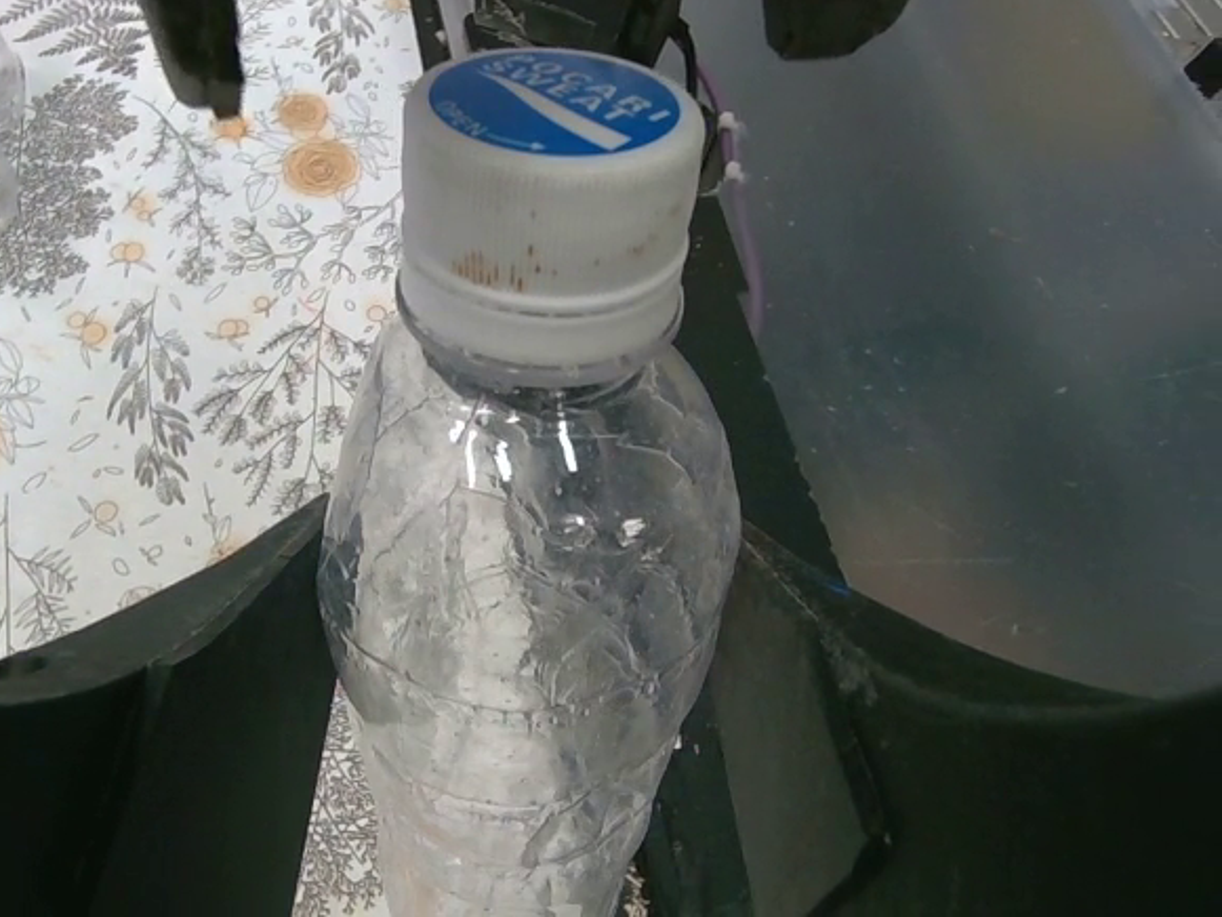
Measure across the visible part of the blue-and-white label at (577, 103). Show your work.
Physical size ≈ 2.4 cm
Edges: (430, 103), (678, 103)
Apparent size = 678 - 430 = 248 px
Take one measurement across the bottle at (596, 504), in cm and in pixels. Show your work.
Physical size ≈ 5.6 cm
Edges: (342, 456), (739, 532)
Apparent size = sqrt((739 - 342)^2 + (532 - 456)^2) = 404 px
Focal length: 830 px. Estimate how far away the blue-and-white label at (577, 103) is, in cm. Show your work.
Depth = focal length * physical size / apparent size = 830 * 2.4 / 248 = 8.0 cm
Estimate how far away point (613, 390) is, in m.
0.092
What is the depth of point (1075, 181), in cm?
50.5
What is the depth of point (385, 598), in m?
0.103
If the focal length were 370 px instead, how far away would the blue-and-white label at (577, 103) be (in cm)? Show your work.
Depth = focal length * physical size / apparent size = 370 * 2.4 / 248 = 3.6 cm
